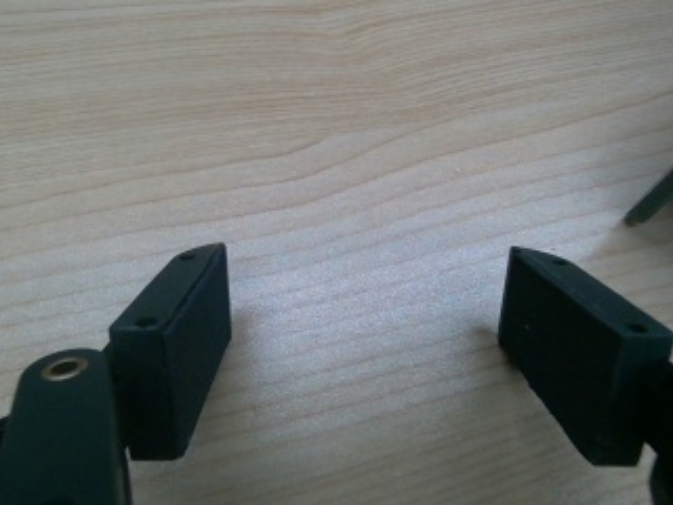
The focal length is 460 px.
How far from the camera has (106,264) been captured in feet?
0.38

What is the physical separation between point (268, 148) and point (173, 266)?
6.3cm

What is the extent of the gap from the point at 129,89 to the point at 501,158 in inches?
4.70

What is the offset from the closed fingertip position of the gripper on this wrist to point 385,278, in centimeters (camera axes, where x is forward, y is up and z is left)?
(0.2, 0.1, -0.6)

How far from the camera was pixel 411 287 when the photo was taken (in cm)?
11.5

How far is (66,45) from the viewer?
0.16m

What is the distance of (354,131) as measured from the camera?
140mm

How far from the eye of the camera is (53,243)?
118 millimetres

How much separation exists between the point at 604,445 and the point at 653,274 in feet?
0.23

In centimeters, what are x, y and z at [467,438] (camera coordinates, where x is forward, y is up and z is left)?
(9.8, -4.0, -2.8)

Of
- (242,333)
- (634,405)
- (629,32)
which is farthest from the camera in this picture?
(629,32)

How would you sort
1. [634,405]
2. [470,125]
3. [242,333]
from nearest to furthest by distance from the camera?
[634,405] < [242,333] < [470,125]

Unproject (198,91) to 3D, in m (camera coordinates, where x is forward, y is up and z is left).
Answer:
(0.147, 0.052, 0.045)

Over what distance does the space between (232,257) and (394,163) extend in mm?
54

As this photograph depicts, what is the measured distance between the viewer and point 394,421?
99mm

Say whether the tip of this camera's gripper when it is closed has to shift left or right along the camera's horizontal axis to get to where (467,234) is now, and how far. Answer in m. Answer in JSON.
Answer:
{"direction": "right", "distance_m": 0.029}

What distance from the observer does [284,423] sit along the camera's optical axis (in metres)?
0.10

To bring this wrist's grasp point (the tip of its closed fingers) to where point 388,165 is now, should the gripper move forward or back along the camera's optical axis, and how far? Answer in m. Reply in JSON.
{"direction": "forward", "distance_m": 0.020}

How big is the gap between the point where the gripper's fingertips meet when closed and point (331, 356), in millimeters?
20

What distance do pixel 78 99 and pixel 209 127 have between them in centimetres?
4.5

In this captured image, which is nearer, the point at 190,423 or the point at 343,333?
the point at 190,423

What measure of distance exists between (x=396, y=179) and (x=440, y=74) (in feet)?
0.16

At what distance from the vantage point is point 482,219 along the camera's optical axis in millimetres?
126

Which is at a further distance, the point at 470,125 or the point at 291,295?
the point at 470,125

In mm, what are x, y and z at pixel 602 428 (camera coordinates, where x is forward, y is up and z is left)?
(65, -25, -37)

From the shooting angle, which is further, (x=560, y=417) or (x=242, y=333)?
(x=242, y=333)

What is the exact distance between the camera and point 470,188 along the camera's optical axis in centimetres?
13.1
